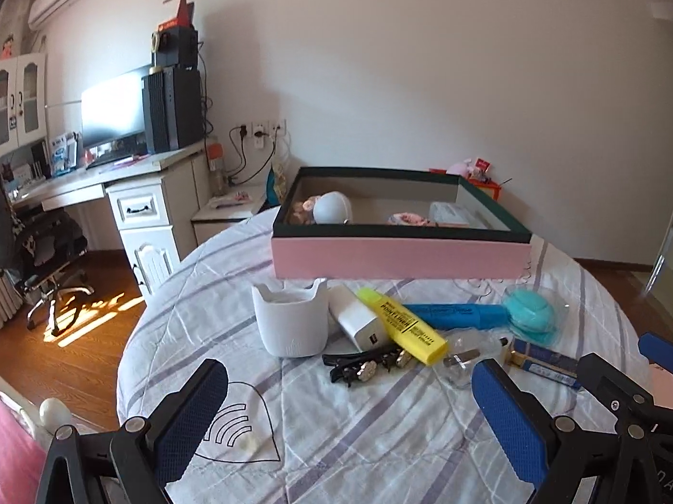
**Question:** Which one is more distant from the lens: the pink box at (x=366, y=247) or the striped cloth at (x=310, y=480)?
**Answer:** The pink box

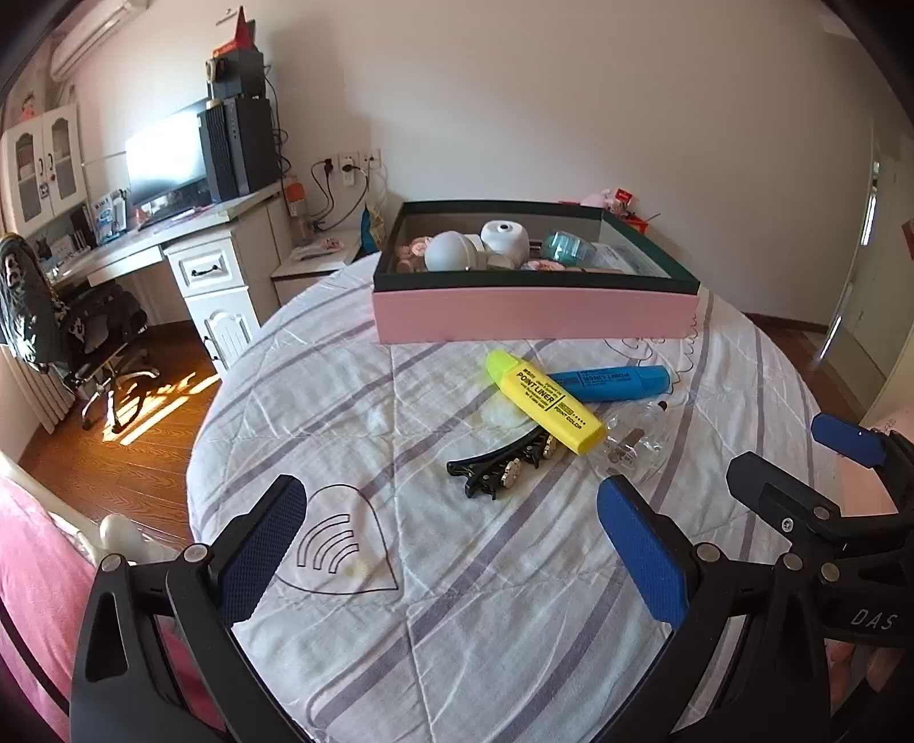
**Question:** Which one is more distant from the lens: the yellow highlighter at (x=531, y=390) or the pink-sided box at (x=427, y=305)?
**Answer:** The pink-sided box

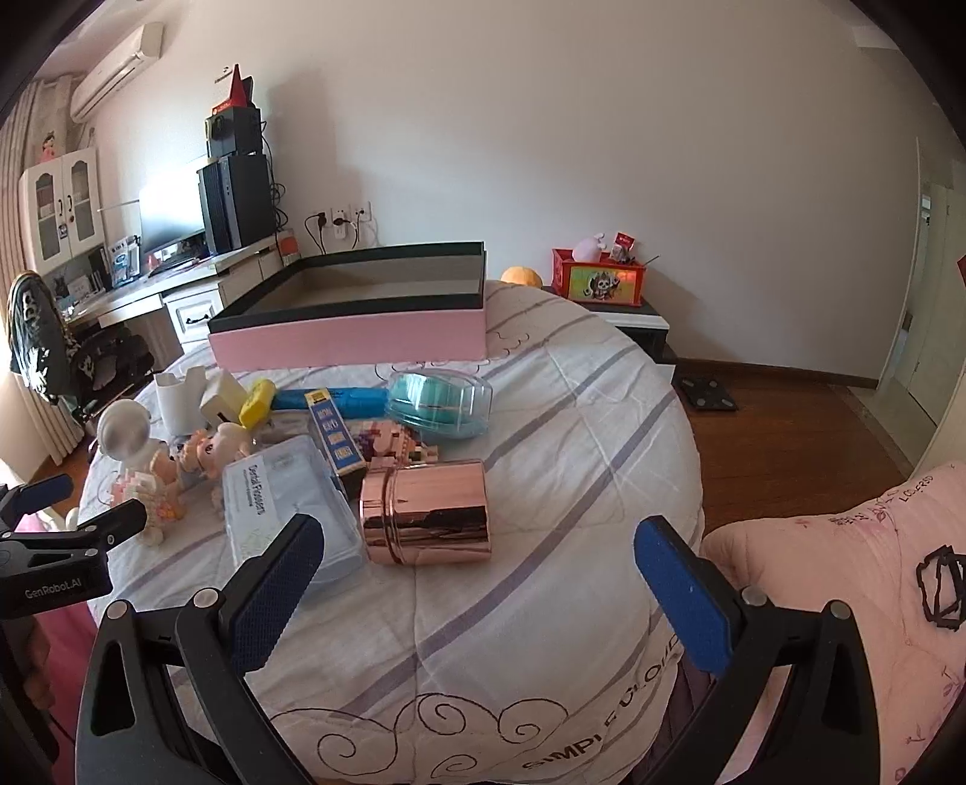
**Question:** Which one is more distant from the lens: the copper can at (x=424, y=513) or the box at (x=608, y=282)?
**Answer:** The box

